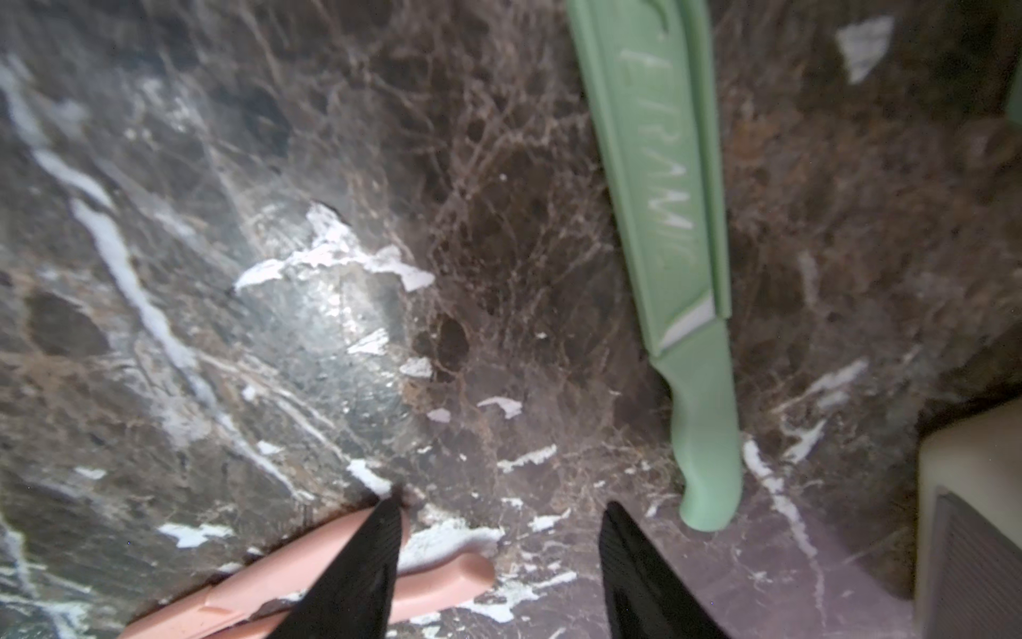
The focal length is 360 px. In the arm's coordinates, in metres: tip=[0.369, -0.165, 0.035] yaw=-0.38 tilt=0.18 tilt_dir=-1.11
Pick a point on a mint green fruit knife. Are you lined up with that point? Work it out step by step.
Mint green fruit knife: at (644, 45)
Where the gripper would land: (490, 452)
Gap right in the image ≈ 0.028 m
Gap up in the image ≈ 0.097 m
Image right, in the arm's axes = (cos(yaw), sin(yaw)) = (cos(-0.38), sin(-0.38)) = (0.929, -0.371)
Image up, in the arm's axes = (-sin(yaw), cos(yaw)) = (0.371, 0.929)
Move = gap right × image right + gap up × image up = 0.028 × (0.929, -0.371) + 0.097 × (0.371, 0.929) = (0.062, 0.080) m
Goal = tip + move = (0.369, -0.165) + (0.062, 0.080) = (0.431, -0.085) m
Distance to move = √(0.062² + 0.080²) = 0.101 m
Lined up (within 0.02 m)? 0.101 ≥ 0.02, so no
